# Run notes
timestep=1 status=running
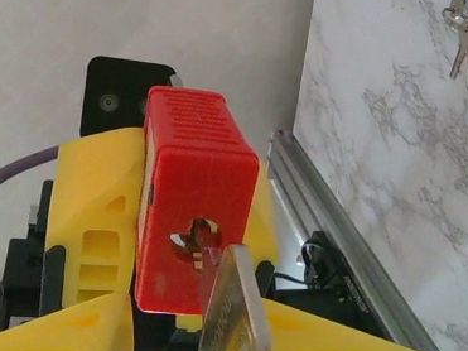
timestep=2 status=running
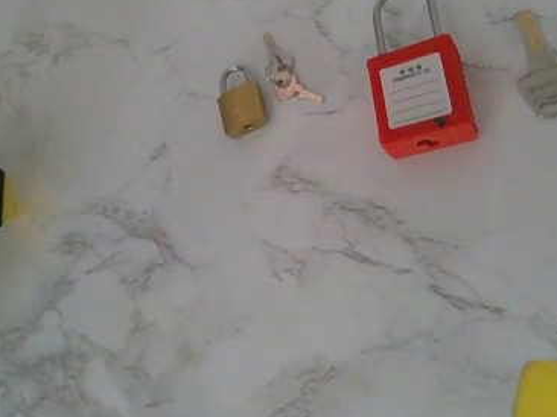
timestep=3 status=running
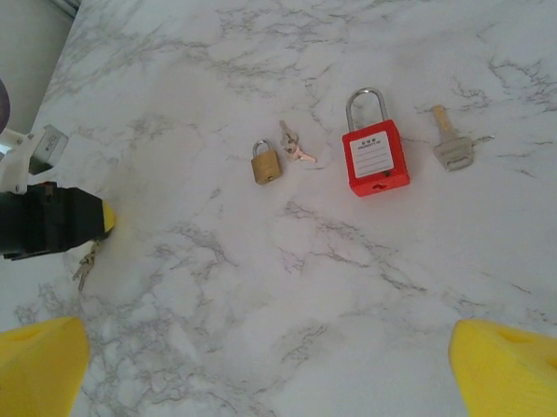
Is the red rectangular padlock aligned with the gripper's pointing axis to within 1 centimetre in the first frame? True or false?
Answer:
False.
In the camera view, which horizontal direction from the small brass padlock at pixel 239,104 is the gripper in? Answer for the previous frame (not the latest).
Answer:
Left.
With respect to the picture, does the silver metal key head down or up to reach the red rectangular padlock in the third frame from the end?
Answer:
Up.
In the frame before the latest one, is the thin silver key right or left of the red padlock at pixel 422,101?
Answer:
Right.
